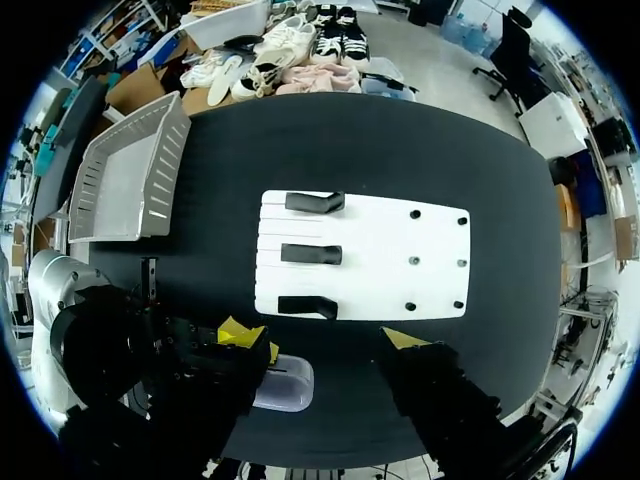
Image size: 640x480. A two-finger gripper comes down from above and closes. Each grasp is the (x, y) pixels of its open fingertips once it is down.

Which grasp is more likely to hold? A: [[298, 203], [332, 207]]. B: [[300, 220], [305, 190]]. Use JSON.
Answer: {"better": "B", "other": "too_narrow"}

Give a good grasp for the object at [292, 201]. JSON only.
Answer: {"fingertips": [[313, 222], [316, 189]]}

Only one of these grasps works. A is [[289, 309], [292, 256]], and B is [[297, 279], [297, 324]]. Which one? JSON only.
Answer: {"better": "B", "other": "blocked"}

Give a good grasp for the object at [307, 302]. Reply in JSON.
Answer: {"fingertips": [[307, 319], [308, 286]]}

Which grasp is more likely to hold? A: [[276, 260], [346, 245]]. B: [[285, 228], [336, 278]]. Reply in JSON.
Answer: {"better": "A", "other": "slips"}

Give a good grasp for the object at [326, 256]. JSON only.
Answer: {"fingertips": [[310, 272], [312, 237]]}

